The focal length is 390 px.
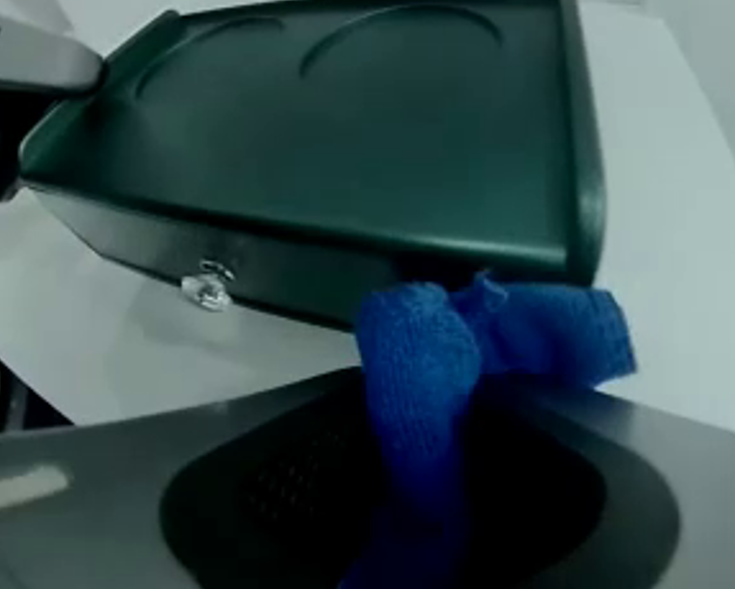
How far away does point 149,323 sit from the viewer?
0.190m

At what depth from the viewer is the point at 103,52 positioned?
0.439 m

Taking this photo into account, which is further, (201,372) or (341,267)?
(201,372)

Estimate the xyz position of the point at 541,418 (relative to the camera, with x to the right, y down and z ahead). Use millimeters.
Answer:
(34, 27, 75)

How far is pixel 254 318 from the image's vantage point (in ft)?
0.573

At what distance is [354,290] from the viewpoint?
11.9 centimetres

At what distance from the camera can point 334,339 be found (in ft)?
0.526

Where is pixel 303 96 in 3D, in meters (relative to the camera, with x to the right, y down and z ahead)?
(-0.026, -0.071, 0.130)

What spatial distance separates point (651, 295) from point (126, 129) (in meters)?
0.233

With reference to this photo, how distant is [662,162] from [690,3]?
0.466 meters

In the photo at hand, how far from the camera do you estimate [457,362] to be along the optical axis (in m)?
0.088

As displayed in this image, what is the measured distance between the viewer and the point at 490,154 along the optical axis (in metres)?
0.095

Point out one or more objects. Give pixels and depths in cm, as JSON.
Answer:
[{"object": "box", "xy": [364, 134], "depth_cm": 11.2}, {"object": "small metal latch", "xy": [211, 282], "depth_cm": 14.2}, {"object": "blue cloth", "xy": [439, 395], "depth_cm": 8.6}]

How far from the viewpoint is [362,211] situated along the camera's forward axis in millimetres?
98

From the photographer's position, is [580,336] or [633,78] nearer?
[580,336]

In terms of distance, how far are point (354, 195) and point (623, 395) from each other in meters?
0.112

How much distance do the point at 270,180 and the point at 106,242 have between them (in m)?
0.126

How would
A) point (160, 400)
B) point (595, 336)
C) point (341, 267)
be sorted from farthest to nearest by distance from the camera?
point (160, 400) > point (341, 267) > point (595, 336)
